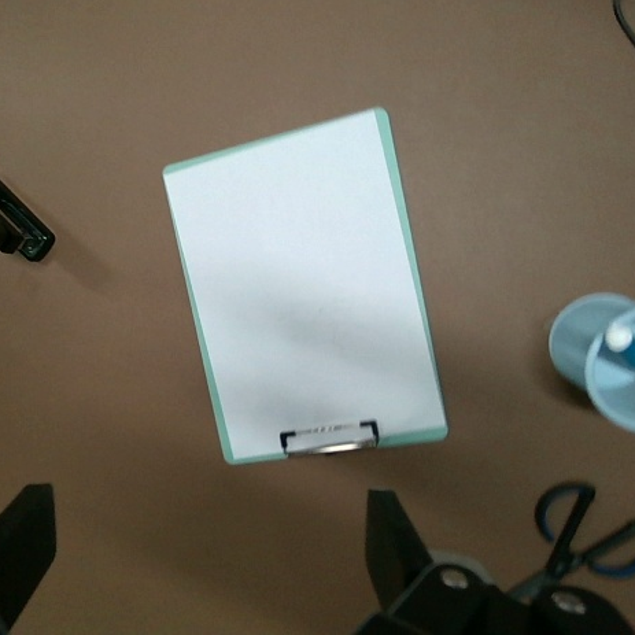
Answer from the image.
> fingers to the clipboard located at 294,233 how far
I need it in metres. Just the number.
0.369
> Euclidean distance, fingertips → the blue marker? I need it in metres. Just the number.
0.317
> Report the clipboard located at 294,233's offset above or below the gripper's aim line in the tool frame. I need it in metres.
up 0.090
